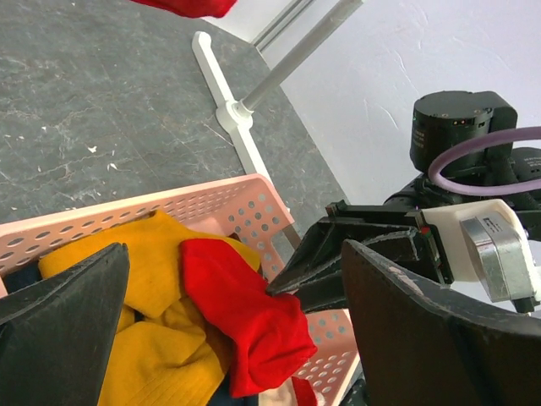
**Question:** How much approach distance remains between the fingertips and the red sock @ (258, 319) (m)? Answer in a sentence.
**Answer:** For the fingertips to be even with the red sock @ (258, 319), the arm must advance 0.021 m.

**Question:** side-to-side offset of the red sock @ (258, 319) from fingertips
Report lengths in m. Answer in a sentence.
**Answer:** The TCP must translate sideways to align with the red sock @ (258, 319), by 0.016 m right.

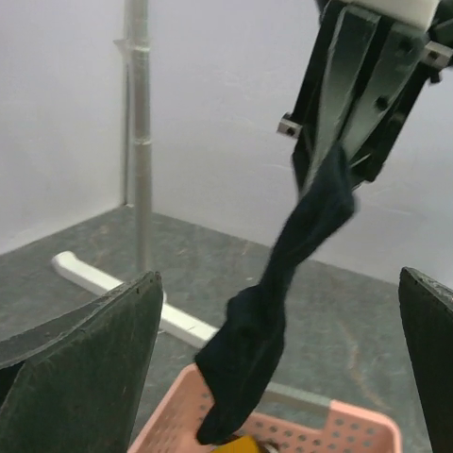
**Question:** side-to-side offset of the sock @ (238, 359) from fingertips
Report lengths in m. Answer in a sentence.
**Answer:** The TCP must translate sideways to align with the sock @ (238, 359), by 0.021 m left.

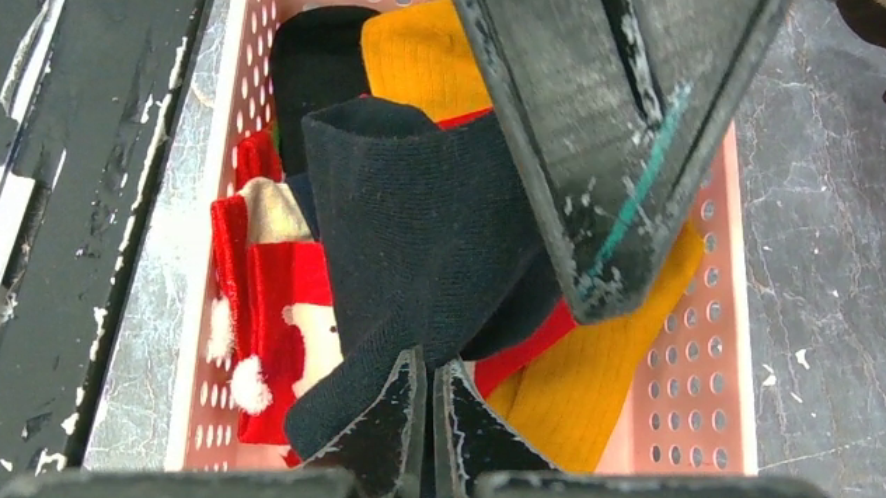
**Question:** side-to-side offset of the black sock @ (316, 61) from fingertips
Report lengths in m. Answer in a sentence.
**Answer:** The TCP must translate sideways to align with the black sock @ (316, 61), by 0.056 m left.

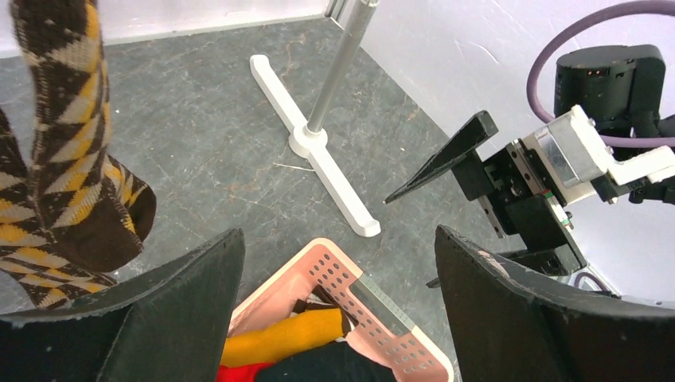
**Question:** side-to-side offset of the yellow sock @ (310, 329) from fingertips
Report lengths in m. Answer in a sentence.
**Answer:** The TCP must translate sideways to align with the yellow sock @ (310, 329), by 0.032 m left.

